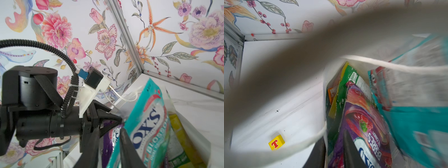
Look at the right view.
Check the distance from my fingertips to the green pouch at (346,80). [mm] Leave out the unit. 130
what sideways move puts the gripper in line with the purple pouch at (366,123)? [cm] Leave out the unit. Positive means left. -4.8
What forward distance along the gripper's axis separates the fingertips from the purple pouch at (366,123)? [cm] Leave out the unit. 3.9
